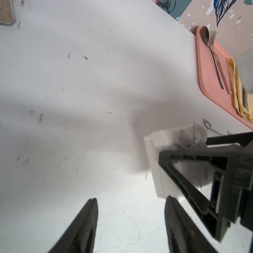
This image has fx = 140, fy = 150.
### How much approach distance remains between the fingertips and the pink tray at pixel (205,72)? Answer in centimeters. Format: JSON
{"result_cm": 38.1}

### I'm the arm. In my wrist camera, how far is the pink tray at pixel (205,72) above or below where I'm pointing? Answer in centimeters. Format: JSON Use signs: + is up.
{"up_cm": 2.5}

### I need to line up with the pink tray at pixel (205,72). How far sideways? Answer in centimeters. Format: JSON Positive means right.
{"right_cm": 22.2}

